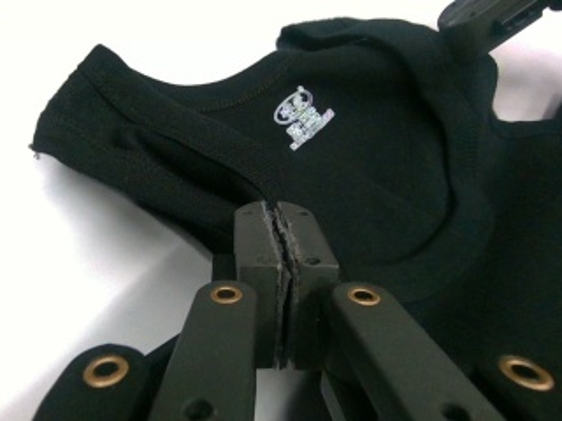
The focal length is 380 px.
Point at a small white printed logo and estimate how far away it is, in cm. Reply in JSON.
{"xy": [304, 114], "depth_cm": 19.3}
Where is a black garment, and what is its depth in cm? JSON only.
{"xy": [392, 165], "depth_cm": 18.6}
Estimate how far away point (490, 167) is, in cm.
19.7
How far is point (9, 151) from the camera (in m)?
0.163
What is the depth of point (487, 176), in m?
0.193
